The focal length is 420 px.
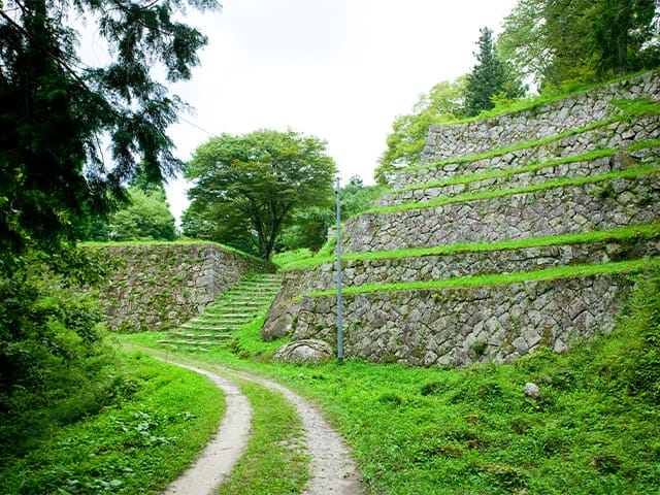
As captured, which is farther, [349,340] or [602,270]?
[349,340]

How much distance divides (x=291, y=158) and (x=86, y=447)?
19425 mm

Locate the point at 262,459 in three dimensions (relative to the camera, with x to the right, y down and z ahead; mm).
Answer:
(-819, 2568, 5055)

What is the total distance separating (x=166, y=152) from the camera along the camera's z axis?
4570 mm

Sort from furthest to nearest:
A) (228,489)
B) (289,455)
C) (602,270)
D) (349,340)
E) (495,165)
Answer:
(495,165) > (349,340) > (602,270) > (289,455) > (228,489)

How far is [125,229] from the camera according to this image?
2862 cm

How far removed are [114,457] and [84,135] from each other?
3.66 m

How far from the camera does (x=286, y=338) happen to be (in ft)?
47.5

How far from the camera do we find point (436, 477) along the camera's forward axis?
4.41 metres

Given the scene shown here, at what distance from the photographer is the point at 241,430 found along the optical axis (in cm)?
630

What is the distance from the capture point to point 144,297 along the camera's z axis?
20578mm

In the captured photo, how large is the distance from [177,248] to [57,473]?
1836 cm

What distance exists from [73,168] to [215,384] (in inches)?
280

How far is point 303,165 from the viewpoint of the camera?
76.3ft

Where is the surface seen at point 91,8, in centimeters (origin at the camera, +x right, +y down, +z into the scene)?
(-253, -253, 441)

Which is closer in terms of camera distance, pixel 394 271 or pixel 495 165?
pixel 394 271

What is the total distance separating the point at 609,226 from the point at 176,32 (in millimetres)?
11799

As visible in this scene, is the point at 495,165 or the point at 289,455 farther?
the point at 495,165

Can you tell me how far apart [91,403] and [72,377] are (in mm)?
1903

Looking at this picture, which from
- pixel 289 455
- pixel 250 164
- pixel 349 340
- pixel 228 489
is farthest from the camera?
pixel 250 164

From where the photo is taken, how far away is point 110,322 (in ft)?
66.2

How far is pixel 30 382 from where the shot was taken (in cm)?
786

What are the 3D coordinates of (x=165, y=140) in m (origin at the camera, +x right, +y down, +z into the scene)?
(-1.77, -1.15, 4.49)
